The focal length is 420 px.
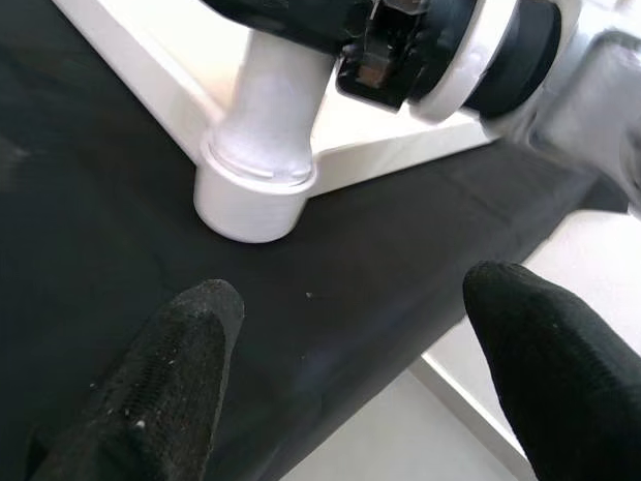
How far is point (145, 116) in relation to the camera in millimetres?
250

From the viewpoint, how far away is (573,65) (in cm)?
13.2

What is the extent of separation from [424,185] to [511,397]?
0.862 feet

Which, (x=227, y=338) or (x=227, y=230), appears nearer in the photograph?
(x=227, y=338)

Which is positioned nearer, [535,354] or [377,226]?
[535,354]

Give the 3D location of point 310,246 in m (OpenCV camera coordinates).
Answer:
(-0.005, 0.004, 0.233)

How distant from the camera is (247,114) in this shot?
7.27 inches

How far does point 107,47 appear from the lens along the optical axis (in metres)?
0.26

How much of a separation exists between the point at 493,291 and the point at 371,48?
3.21 inches

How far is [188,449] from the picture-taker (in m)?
0.07

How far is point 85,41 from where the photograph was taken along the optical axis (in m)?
0.28

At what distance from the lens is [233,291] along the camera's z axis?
0.331 feet

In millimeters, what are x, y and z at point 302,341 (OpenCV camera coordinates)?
(-8, 46, 193)

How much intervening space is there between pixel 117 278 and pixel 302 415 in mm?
98

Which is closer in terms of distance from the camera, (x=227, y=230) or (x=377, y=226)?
(x=227, y=230)

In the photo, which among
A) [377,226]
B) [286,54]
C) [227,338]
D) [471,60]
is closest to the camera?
[227,338]

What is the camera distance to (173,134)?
0.24 metres

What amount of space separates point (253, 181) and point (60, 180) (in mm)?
91

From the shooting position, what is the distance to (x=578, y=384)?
0.204 feet

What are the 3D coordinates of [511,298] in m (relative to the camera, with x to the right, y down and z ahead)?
(0.037, 0.011, 0.082)

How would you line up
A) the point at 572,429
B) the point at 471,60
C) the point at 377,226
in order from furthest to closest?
the point at 377,226
the point at 471,60
the point at 572,429

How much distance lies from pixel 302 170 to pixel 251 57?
5.7 cm

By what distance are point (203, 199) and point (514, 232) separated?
255mm
